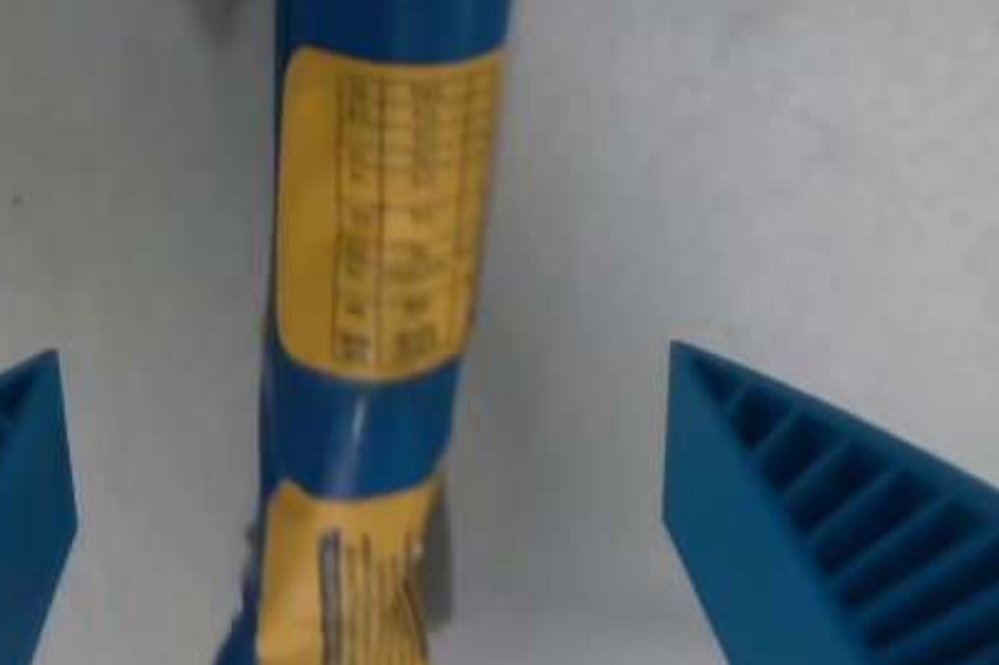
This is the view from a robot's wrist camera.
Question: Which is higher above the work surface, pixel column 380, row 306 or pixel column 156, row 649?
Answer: pixel column 380, row 306

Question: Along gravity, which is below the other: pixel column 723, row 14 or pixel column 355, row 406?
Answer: pixel column 723, row 14

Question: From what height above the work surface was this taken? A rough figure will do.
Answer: 243 millimeters

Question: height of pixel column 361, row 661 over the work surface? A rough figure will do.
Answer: 31 millimeters

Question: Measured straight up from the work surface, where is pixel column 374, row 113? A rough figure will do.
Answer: 37 millimeters

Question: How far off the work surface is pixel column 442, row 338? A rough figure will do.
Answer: 32 millimeters

